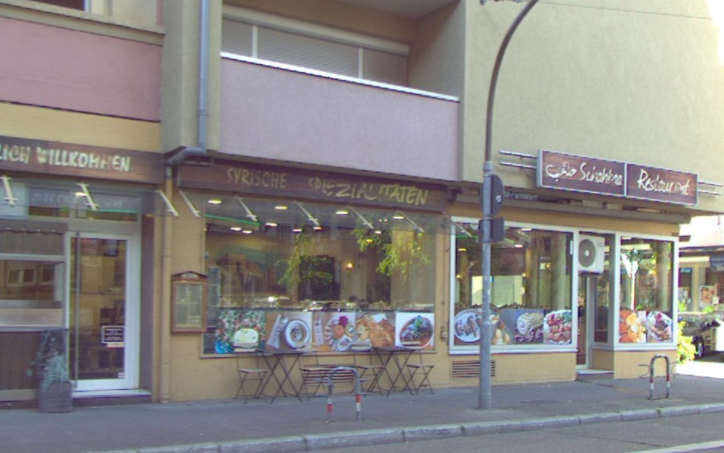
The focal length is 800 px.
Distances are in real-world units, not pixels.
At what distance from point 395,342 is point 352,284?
373 cm

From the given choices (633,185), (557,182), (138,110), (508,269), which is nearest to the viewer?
(138,110)

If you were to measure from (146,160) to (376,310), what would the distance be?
174 inches

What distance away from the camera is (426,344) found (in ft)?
44.1

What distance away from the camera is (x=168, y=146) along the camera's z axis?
1080 cm

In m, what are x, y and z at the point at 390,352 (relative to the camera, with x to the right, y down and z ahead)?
(0.46, 1.99, 13.01)

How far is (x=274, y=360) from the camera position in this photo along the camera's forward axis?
1184 centimetres

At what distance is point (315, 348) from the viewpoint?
12.2 m

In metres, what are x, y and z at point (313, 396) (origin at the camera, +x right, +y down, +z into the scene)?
(-0.72, 2.40, 11.53)

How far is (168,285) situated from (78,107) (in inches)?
101

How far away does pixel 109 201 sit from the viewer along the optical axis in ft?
42.2

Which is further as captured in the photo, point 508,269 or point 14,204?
point 508,269

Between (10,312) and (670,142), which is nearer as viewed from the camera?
(10,312)

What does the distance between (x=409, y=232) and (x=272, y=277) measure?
14.5 feet

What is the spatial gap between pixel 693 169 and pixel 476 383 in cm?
781

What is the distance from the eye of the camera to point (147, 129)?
10.9m

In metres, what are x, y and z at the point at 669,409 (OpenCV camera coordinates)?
(4.66, 2.68, 12.25)

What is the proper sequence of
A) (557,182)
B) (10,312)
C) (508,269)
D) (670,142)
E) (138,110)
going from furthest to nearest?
1. (508,269)
2. (670,142)
3. (557,182)
4. (138,110)
5. (10,312)

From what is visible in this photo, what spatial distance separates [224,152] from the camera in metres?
11.3

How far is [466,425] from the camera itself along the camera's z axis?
10.1 metres

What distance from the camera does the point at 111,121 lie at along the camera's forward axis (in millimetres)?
10649

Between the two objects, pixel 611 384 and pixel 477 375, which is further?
pixel 611 384

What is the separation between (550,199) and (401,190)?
3313 mm
